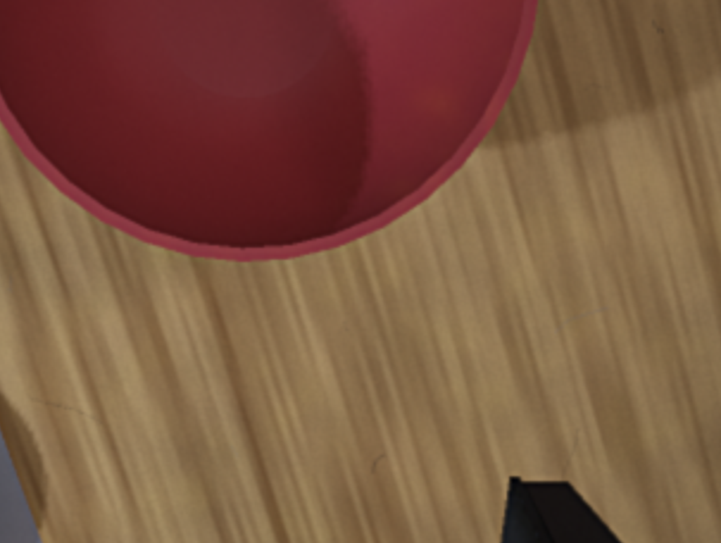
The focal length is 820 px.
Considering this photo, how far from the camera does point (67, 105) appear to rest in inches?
7.58

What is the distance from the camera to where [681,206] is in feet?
0.815

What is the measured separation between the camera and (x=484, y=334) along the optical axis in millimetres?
246

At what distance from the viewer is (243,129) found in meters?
0.221

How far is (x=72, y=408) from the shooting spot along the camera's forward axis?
0.231 metres

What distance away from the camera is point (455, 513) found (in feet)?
0.830

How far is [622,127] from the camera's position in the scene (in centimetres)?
24.2

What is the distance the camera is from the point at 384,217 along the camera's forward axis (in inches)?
7.24
